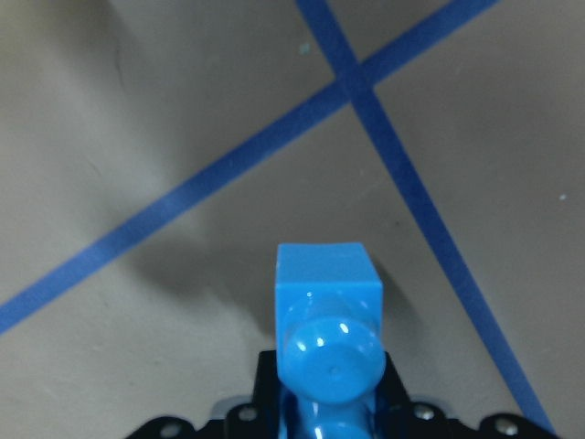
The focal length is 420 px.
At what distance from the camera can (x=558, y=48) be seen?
0.561ft

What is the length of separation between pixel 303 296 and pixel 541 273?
0.410 feet

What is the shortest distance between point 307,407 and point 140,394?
103 mm

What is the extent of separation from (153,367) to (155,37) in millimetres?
140

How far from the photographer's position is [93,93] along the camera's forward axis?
16.4 cm

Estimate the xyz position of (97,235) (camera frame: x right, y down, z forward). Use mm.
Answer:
(-82, 6, 175)

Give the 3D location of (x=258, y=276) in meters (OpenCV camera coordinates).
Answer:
(-0.016, 0.024, 0.186)

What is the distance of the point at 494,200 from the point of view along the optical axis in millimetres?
185

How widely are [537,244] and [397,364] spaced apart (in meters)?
0.084

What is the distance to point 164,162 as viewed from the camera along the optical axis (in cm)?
17.1

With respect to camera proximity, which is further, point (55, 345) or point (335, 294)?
point (55, 345)

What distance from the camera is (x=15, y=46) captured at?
0.515 feet

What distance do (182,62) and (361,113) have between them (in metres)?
0.073

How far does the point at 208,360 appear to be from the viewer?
0.195m

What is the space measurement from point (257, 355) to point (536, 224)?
139 mm

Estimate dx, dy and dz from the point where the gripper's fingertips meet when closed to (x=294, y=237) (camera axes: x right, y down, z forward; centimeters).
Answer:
(-1.2, -5.1, 2.2)

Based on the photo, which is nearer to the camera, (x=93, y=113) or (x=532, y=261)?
(x=93, y=113)

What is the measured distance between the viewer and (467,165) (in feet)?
0.590

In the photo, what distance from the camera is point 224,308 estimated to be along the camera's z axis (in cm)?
18.9

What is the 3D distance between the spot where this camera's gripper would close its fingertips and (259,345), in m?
0.045

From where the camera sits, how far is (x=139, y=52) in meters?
0.161

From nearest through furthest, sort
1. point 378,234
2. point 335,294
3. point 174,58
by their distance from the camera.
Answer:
point 335,294 → point 174,58 → point 378,234

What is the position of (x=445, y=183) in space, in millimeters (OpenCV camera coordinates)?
(64, -16, 181)

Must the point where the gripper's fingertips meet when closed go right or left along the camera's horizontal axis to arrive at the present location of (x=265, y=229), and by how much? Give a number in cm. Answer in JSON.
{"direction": "left", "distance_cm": 2.5}

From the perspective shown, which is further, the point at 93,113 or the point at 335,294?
the point at 93,113

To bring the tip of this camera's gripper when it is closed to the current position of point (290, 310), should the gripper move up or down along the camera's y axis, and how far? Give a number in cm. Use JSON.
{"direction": "up", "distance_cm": 2.8}

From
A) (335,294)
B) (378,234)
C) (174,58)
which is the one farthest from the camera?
(378,234)
